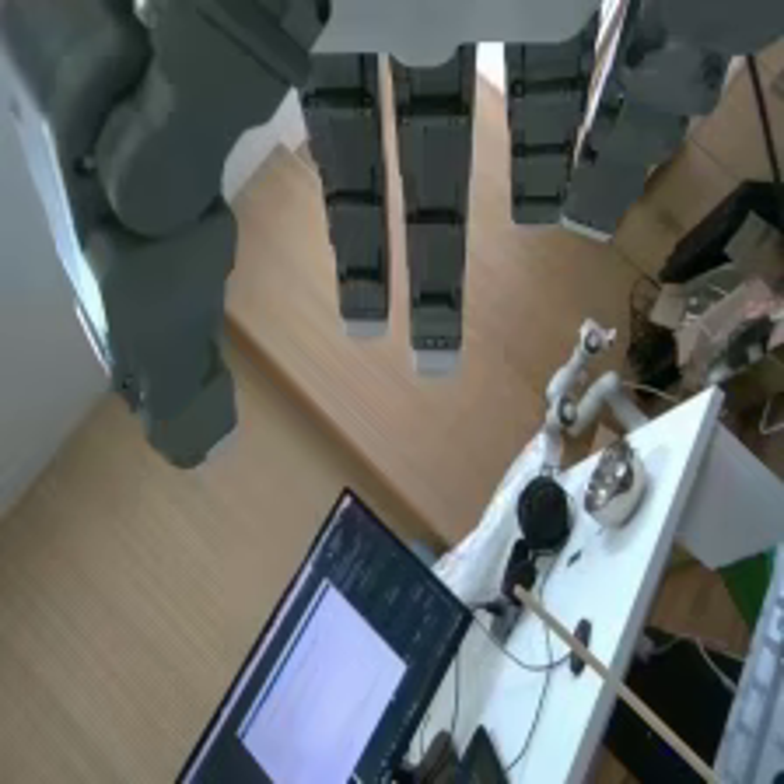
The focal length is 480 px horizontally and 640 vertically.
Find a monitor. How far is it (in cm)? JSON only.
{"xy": [337, 687], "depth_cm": 92.1}
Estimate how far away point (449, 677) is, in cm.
112.7
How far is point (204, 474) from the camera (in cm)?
266.9
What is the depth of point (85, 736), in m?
2.349
